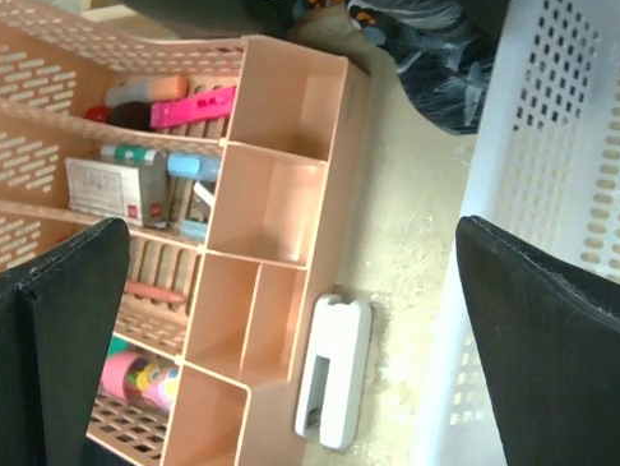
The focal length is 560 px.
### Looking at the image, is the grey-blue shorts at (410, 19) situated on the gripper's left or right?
Right

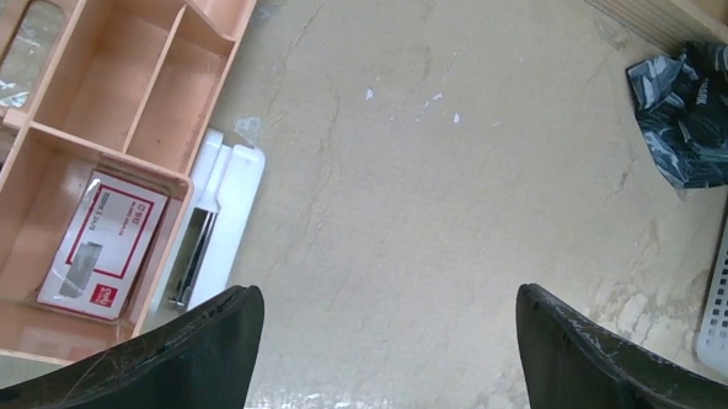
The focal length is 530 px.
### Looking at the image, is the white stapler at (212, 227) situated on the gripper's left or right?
Left

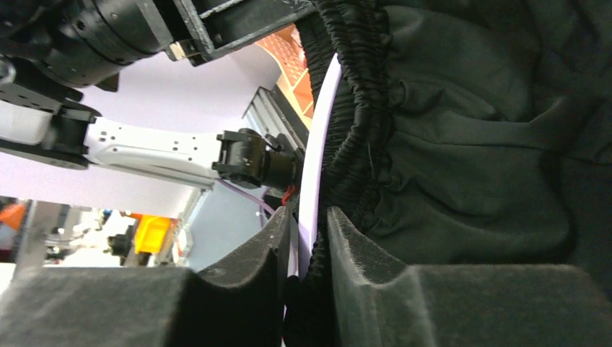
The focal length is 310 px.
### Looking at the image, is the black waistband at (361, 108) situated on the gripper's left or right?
Right

